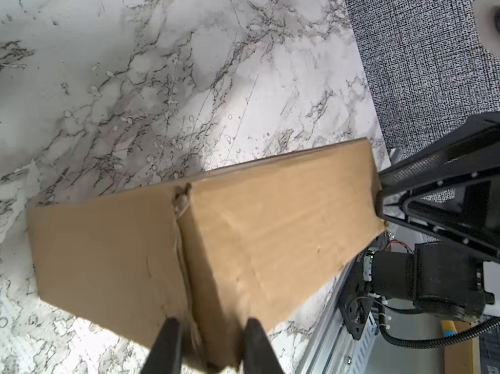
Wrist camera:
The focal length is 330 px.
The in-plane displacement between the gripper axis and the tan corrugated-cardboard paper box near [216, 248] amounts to 3 mm to the right and 26 mm up.
